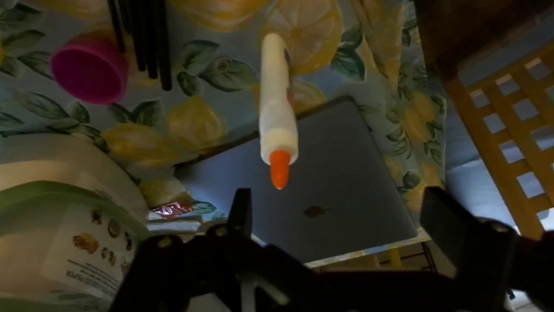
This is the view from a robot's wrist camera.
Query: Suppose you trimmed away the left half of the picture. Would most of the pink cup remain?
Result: no
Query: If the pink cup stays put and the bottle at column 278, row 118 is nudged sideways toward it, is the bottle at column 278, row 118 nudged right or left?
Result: left
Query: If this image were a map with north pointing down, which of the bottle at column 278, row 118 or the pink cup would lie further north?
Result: the bottle
